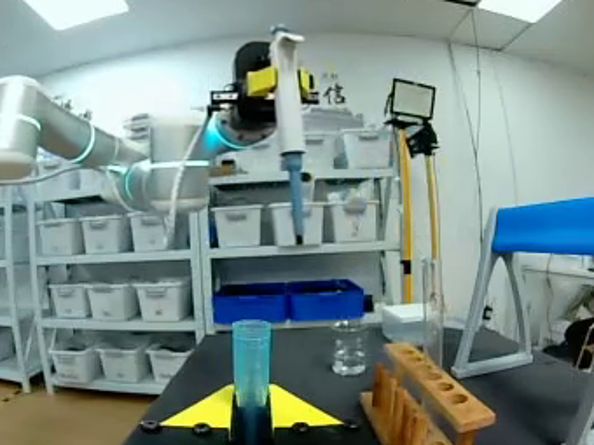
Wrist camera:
Prompt: Can you tell how far point x=196, y=351 is from the camera?
Response: 2.5 feet

Prompt: Estimate the distance between the camera and point x=495, y=288.
Response: 8.7 feet

Prompt: Determine the distance from point x=245, y=178 to point x=79, y=180.
Response: 3.6 feet

